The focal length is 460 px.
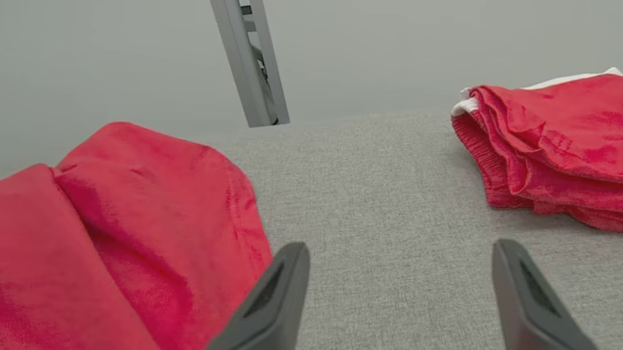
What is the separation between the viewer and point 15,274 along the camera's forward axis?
0.748 ft

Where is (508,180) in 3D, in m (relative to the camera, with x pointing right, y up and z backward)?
(0.104, -0.003, -0.231)

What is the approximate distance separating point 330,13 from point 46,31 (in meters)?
0.391

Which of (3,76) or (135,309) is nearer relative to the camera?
(135,309)

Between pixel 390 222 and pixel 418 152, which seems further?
pixel 418 152

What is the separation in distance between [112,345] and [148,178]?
111 millimetres

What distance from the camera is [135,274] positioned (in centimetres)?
23.2

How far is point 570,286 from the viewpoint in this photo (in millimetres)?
201

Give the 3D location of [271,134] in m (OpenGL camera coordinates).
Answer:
(-0.035, 0.036, -0.420)

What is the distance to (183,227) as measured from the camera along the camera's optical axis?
258mm

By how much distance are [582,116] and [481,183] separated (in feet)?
0.278

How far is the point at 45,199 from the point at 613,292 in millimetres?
287

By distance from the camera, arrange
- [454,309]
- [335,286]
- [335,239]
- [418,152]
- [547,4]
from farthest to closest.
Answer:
[547,4], [418,152], [335,239], [335,286], [454,309]

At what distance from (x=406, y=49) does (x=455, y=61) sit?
0.080 metres

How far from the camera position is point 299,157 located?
366 millimetres

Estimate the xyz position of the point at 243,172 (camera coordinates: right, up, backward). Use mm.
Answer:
(-47, 1, -337)

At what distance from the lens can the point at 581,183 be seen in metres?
0.221

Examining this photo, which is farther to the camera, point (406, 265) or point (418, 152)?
point (418, 152)

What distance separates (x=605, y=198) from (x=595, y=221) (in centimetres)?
1.7

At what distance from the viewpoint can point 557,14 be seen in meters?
0.631

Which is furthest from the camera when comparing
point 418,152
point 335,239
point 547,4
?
point 547,4

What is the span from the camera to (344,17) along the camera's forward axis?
66.6cm

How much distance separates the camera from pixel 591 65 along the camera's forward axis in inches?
26.14
